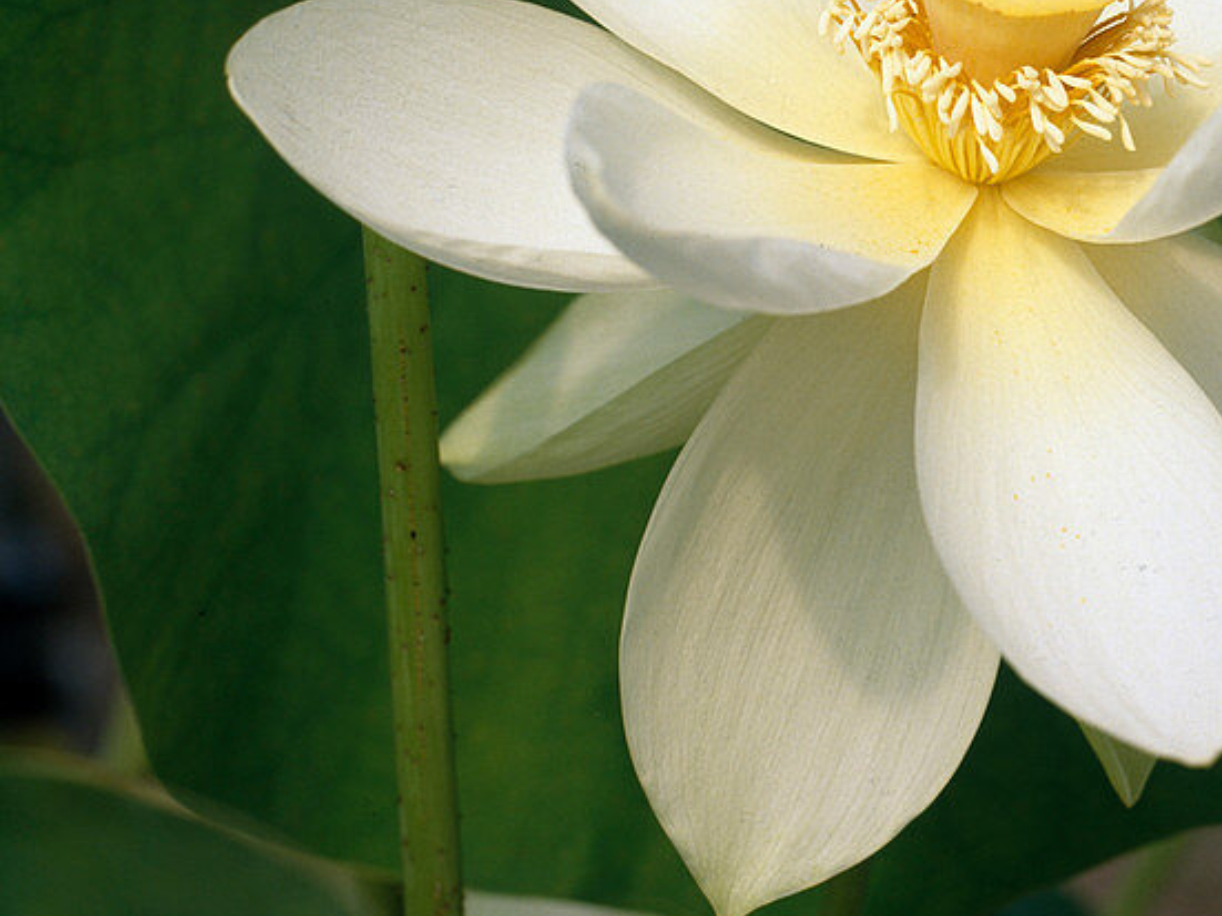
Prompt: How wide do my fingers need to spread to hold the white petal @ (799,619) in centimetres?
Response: 4.2 centimeters

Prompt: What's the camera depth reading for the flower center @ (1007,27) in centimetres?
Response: 36.5 centimeters

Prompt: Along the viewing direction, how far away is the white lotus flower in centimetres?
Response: 37.6 centimeters

